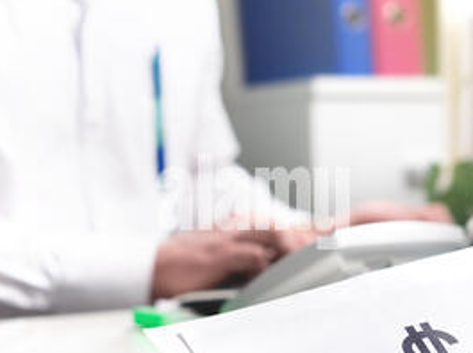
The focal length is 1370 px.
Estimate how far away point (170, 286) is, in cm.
118.3
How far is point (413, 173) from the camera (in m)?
1.474
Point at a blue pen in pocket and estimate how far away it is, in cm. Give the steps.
Pixel: (159, 116)
Edges: (157, 49), (161, 180)
Apparent span = √((161 − 157)² + (180 − 49)²) = 131 px
Actual span ≈ 11.7 cm
Distance from the camera = focal length × actual span ÷ apparent span = 1370 × 11.7 ÷ 131 = 122.4 cm
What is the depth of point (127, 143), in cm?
121.5
